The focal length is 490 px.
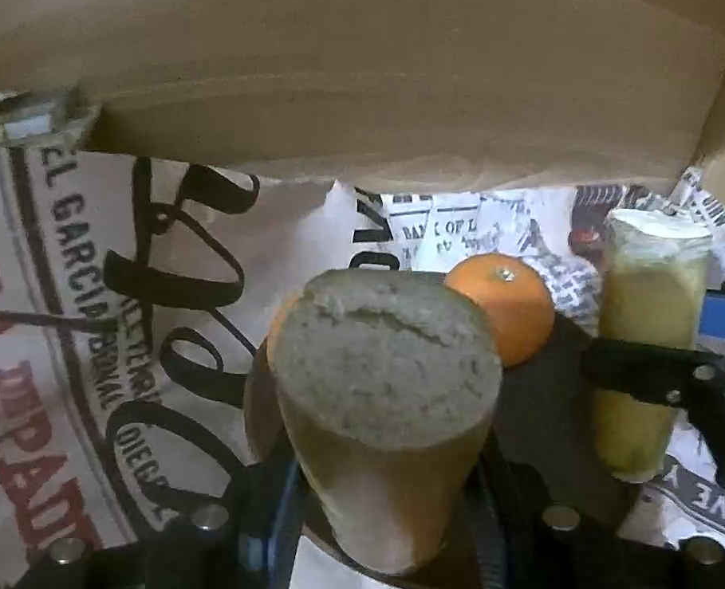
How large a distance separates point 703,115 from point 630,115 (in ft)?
0.350

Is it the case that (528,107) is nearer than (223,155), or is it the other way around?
(223,155)

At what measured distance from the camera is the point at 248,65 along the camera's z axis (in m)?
0.244

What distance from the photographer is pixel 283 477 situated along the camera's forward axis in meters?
0.092

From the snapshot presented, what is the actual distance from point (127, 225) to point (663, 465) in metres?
0.280

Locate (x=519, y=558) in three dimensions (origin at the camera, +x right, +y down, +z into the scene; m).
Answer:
(0.025, 0.043, 0.069)

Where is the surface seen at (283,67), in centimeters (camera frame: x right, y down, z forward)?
(-4.5, -12.7, 25.1)

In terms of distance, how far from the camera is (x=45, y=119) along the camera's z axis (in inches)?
7.15

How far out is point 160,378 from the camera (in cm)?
22.1

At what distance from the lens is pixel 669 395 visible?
12.5 cm

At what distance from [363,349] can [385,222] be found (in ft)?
0.814

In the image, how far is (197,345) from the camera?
232mm

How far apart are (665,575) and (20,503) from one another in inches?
9.38

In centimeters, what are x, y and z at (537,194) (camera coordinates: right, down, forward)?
(13.7, -7.9, 36.2)

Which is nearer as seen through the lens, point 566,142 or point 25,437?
point 25,437

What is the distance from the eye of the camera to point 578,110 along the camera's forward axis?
0.329 m

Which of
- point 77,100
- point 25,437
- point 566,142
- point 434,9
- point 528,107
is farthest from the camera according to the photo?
point 566,142

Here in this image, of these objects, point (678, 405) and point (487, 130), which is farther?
point (487, 130)

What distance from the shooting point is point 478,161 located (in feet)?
1.102

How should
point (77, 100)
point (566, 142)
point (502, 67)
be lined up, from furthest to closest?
point (566, 142), point (502, 67), point (77, 100)

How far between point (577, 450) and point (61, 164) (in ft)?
0.822

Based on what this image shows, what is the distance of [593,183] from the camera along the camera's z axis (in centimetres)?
38.4

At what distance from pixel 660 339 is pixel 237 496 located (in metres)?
0.134
